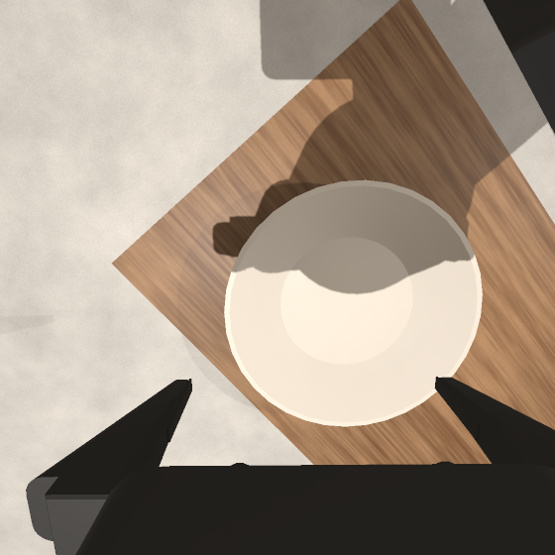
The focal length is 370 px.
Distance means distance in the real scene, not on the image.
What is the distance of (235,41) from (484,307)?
0.727 ft

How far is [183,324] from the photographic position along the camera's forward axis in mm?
236

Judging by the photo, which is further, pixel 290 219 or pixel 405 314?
pixel 405 314

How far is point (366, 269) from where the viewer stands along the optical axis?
22.8cm

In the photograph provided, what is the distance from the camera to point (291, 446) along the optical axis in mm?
263

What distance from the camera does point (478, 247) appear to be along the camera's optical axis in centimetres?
23.1

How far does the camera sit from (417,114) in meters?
0.210

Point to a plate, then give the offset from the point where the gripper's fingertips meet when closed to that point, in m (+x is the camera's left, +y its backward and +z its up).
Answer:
[353, 302], offset (-0.037, -0.120, 0.017)

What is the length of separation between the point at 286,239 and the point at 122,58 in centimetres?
13.2

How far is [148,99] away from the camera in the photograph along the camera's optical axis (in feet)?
0.667

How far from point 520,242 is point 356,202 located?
115 mm

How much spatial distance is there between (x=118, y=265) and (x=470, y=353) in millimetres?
238

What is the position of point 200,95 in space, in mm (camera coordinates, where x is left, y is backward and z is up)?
(43, -204, 101)

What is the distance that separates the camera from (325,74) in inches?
8.01

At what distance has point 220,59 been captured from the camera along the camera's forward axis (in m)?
0.200

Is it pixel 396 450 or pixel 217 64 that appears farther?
pixel 396 450

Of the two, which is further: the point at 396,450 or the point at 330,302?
the point at 396,450

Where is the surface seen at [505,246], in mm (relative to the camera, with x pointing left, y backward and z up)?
(-145, -232, 20)
